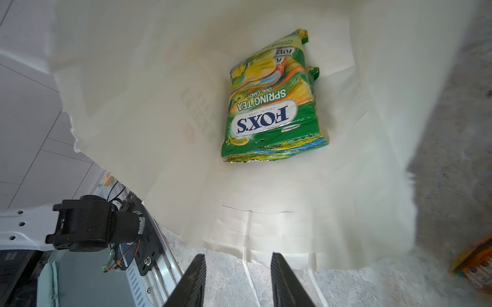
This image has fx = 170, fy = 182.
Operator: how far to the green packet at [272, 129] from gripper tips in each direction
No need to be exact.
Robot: 0.05 metres right, then 0.02 metres up, then 0.17 metres forward
